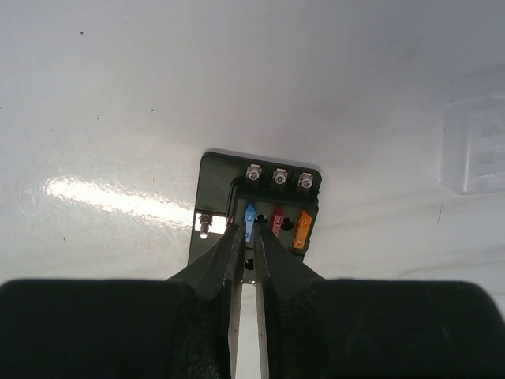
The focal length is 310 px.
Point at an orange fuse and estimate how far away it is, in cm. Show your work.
Location: (302, 229)
Edge pixels: (296, 248), (307, 212)
Span in the image = √((307 - 296)² + (248 - 212)²) = 38 px
Real span ≈ 2.2 cm
Depth = focal length × real span / span in the image = 310 × 2.2 / 38 = 17.9 cm
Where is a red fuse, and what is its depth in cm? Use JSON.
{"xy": [276, 223], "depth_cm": 17.1}
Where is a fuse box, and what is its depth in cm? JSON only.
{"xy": [217, 197], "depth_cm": 18.3}
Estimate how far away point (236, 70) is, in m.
0.158
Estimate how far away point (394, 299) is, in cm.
3.2
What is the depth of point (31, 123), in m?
0.165
